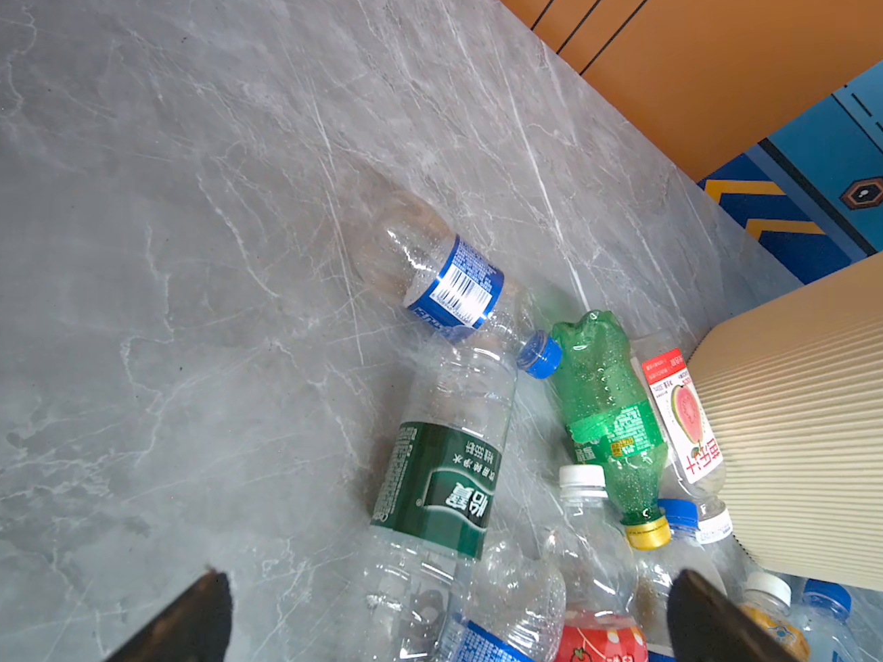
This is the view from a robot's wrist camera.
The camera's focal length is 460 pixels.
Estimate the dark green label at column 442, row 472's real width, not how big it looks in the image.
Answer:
6 cm
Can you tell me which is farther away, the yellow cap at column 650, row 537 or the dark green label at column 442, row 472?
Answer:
The yellow cap
